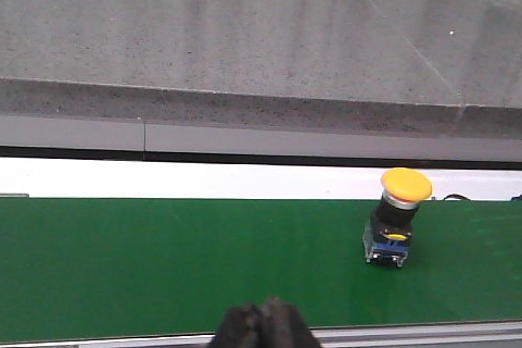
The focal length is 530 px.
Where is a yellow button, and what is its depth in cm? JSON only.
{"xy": [404, 183], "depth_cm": 39.5}
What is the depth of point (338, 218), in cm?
47.5
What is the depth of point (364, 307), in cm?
39.6
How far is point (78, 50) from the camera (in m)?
0.618
